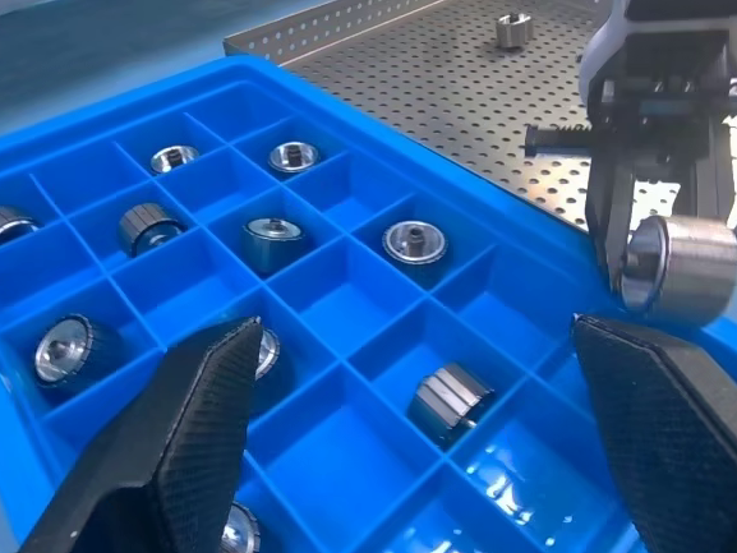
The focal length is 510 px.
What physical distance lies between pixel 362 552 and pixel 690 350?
13.2 centimetres

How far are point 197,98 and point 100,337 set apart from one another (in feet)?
0.610

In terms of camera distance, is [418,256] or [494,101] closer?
[418,256]

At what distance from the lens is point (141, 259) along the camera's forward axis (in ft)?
0.808

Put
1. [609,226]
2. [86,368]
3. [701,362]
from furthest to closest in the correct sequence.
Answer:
[86,368] → [609,226] → [701,362]

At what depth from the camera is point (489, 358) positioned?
0.213 meters

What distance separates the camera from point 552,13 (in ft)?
1.847

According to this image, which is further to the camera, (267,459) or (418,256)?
(418,256)

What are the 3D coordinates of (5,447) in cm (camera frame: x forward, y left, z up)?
(16.2, 12.2, -5.8)

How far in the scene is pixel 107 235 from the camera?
28.0cm

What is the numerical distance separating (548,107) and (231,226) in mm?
292

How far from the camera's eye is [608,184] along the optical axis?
0.648 feet

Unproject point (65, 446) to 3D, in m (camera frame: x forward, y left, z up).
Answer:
(0.192, 0.120, -0.067)

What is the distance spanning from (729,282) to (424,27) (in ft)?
1.526

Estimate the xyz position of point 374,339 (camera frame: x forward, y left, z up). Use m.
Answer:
(0.217, -0.003, -0.028)

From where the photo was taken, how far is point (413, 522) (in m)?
0.184

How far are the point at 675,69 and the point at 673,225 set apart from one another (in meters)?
0.069

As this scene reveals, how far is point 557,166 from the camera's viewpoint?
36.5 centimetres

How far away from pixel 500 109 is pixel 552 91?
60mm

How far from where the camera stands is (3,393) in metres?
0.175

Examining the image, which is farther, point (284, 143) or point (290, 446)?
point (284, 143)

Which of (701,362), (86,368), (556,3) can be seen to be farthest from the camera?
(556,3)

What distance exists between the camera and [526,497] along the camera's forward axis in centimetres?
19.2
